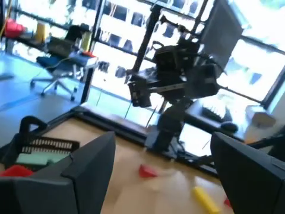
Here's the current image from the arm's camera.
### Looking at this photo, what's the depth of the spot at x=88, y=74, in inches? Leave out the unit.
92.7

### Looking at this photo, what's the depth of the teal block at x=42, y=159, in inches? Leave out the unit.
18.5

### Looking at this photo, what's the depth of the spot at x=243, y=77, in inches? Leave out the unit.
133.3

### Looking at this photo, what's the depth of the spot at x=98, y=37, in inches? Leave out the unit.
134.8

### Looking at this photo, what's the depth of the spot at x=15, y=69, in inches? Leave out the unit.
132.8

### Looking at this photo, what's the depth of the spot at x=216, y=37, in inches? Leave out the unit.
40.5

